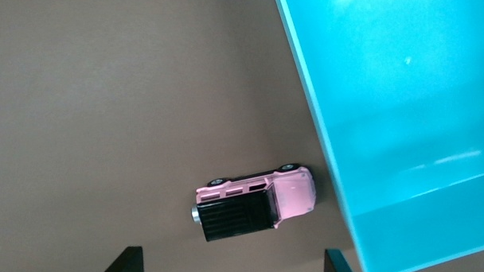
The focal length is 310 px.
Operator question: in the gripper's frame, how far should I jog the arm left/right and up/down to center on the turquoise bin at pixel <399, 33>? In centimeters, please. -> 15.9 centimeters right / 15.3 centimeters up
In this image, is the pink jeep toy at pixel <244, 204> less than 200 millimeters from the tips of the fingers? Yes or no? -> yes
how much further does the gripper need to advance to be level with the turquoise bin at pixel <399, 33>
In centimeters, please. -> 16.8 centimeters
